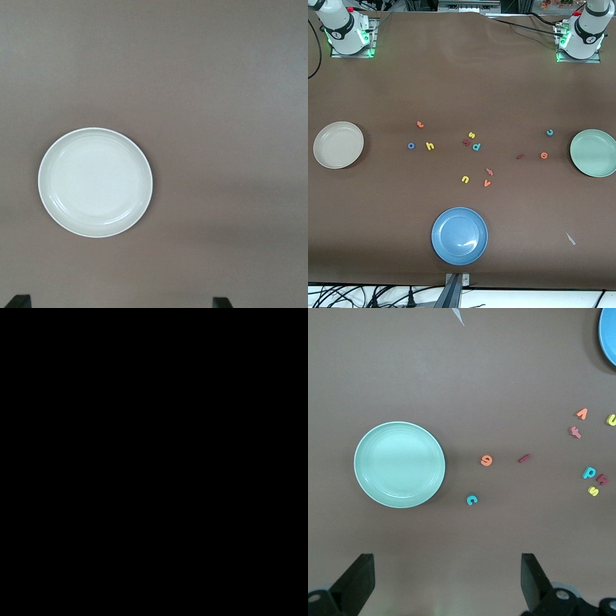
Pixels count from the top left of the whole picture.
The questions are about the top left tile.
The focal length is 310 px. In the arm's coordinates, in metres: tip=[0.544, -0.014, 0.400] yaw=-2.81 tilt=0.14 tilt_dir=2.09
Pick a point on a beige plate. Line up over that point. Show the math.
Beige plate: at (96, 182)
Going straight down, the gripper lands at: (130, 169)
Offset right in the image ≈ -0.061 m
Offset up in the image ≈ -0.023 m
Image right, in the arm's axes = (cos(yaw), sin(yaw)) = (cos(-2.81), sin(-2.81)) = (-0.946, -0.326)
Image up, in the arm's axes = (-sin(yaw), cos(yaw)) = (0.326, -0.946)
Move = offset right × image right + offset up × image up = -0.061 × (-0.946, -0.326) + (-0.023) × (0.326, -0.946) = (0.050, 0.042) m
Target = tip + move = (0.544, -0.014) + (0.050, 0.042) = (0.594, 0.028) m
Length of the move = √(0.050² + 0.042²) = 0.065 m
Lined up already (within 0.02 m)? 0.065 ≥ 0.02, so no
